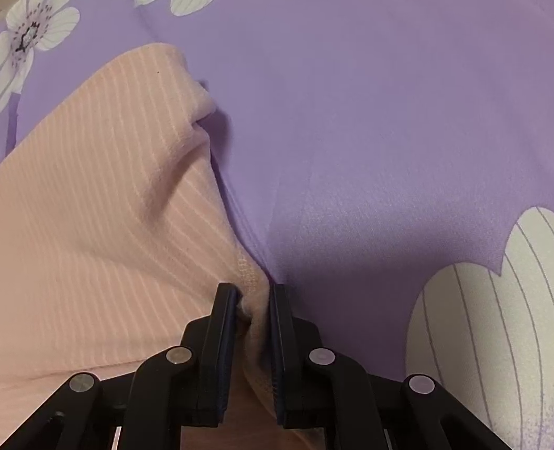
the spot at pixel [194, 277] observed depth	0.108 m.
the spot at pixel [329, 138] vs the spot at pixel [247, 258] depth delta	0.022 m.
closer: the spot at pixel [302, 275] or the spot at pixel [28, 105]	The spot at pixel [302, 275].
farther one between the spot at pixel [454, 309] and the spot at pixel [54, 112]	The spot at pixel [54, 112].
